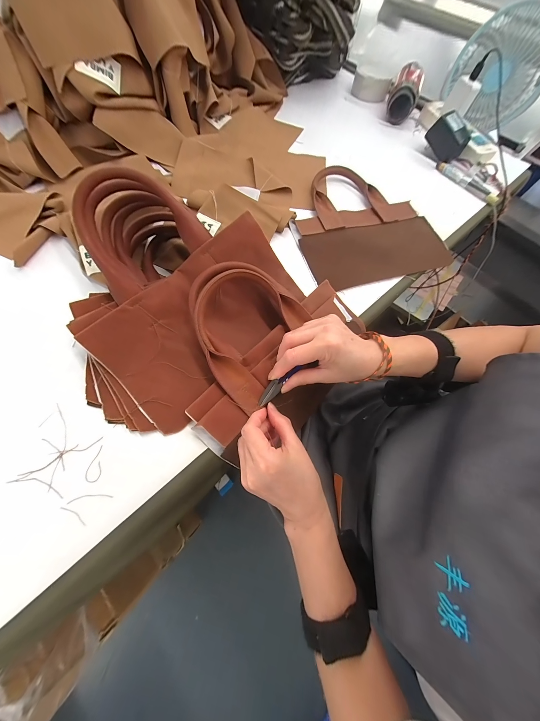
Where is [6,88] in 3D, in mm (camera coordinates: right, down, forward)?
(-405, -418, 351)

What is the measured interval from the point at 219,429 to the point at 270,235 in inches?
12.90

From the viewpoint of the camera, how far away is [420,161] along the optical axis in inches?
20.19

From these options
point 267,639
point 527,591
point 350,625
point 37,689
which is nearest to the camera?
point 527,591

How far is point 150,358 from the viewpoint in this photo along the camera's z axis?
27.7cm

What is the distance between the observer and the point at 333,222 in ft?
1.299

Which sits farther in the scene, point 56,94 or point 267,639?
point 267,639

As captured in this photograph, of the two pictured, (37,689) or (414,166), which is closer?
(37,689)

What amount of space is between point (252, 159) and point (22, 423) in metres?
0.550

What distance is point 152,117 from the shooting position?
40.9cm

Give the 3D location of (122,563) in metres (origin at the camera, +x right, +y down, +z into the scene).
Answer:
(-0.154, 0.213, 0.240)

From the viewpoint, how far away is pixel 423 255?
382 millimetres

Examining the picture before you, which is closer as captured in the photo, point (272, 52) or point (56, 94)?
point (56, 94)

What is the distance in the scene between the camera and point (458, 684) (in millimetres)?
130

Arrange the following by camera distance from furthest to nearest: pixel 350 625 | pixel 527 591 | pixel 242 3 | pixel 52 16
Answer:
1. pixel 242 3
2. pixel 52 16
3. pixel 350 625
4. pixel 527 591

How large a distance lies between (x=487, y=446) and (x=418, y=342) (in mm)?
135

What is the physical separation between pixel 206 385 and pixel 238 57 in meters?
0.710

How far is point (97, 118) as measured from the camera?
0.373 meters

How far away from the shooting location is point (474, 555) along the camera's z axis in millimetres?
143

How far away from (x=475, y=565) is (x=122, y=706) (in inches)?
61.11

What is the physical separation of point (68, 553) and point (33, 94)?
0.640m

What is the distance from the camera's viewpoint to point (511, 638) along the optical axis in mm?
119

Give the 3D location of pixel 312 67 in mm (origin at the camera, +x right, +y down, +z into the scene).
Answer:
(103, -713, 556)
